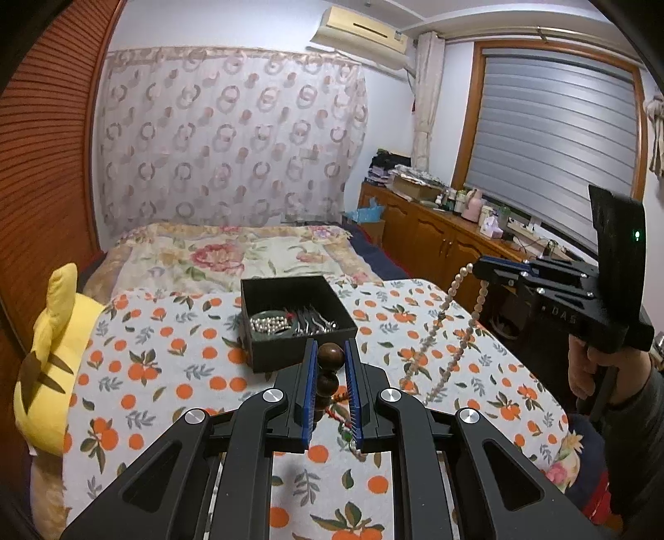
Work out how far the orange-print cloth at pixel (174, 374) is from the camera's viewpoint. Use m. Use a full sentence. Along the camera's viewing axis, the orange-print cloth at pixel (174, 374) is 0.250 meters out.
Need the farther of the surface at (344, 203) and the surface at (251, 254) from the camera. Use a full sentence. Comparing the surface at (344, 203) with the surface at (251, 254), the object at greater depth is the surface at (344, 203).
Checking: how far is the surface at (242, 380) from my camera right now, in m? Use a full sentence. Along the camera's viewing axis, the surface at (242, 380) is 0.272 meters out.
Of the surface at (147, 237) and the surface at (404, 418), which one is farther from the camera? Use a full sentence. Of the surface at (404, 418) and the surface at (147, 237), the one with the larger depth is the surface at (147, 237).
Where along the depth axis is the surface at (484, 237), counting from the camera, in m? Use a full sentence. The surface at (484, 237) lies at roughly 1.316 meters from the camera.
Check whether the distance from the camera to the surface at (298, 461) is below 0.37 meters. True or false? True
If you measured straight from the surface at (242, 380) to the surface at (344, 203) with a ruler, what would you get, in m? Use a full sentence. The estimated distance from the surface at (344, 203) to the surface at (242, 380) is 2.324 meters.
